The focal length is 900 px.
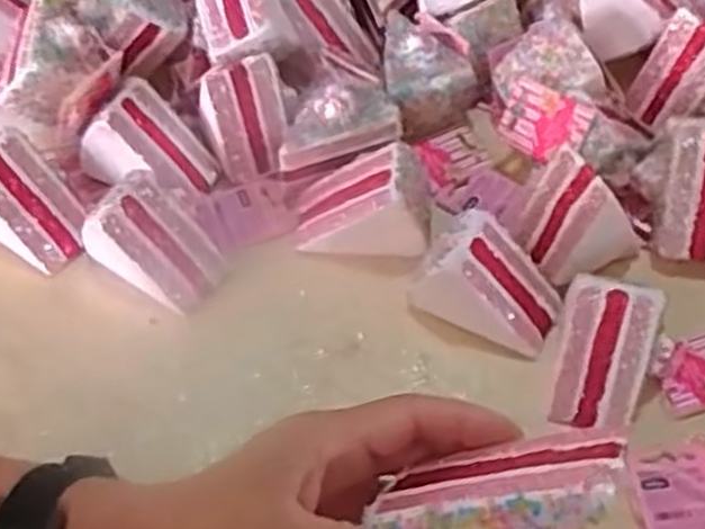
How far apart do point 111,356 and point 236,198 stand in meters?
0.145

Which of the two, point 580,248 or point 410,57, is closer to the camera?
point 580,248

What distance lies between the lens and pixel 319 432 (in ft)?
1.067

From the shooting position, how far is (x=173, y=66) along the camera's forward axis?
2.241ft

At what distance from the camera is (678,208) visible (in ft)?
1.969

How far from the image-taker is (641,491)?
1.731 feet

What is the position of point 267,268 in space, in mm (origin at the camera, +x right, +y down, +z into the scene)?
(-59, 3, 617)

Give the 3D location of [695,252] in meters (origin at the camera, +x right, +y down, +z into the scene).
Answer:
(0.226, -0.008, 0.598)

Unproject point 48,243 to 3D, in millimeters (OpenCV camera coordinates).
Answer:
(-208, -14, 615)

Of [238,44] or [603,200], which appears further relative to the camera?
[238,44]

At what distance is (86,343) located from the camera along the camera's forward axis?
23.35 inches

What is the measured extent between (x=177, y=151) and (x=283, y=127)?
0.082 meters

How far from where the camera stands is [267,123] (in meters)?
0.629

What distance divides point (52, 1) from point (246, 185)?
0.622 feet

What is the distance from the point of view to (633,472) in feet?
1.764

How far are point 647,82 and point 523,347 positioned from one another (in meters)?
0.231

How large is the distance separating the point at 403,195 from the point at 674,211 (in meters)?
0.183

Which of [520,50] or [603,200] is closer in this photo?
[603,200]

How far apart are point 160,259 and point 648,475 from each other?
33.1 cm

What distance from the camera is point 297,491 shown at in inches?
12.27

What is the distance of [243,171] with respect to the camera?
651 millimetres
